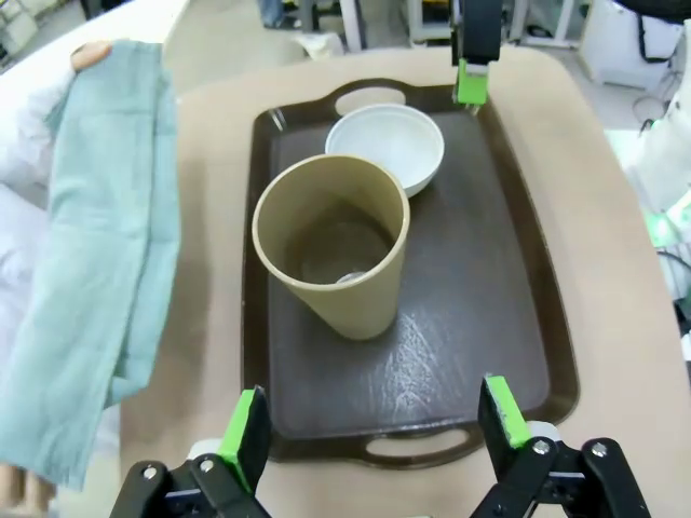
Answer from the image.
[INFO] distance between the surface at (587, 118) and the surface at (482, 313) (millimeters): 322
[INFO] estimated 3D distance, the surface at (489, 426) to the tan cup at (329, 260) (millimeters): 271
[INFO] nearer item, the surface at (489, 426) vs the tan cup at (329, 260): surface at (489, 426)
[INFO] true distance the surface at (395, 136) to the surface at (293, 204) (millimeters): 189
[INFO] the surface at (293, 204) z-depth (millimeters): 246
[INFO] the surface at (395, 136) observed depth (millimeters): 387
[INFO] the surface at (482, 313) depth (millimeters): 340
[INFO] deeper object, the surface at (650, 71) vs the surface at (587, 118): surface at (650, 71)
